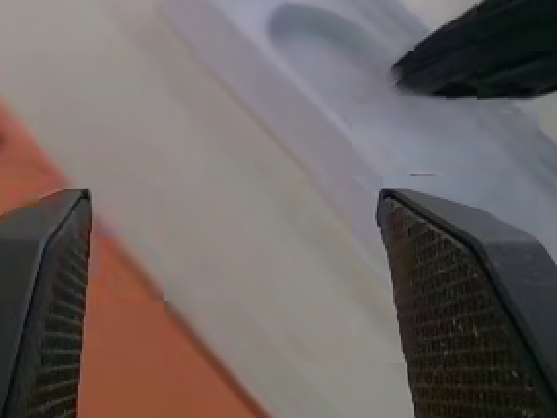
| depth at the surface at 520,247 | 0.082 metres |
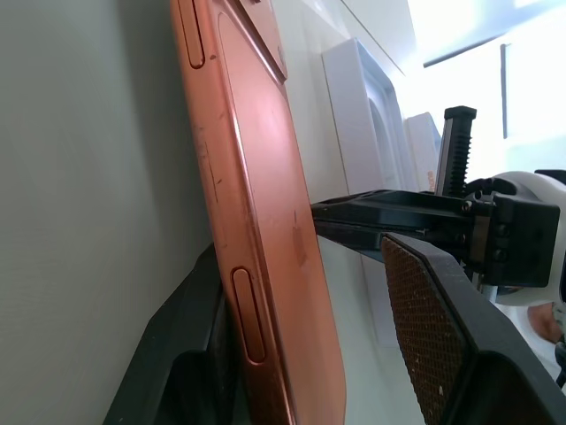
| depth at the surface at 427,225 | 0.152 metres |
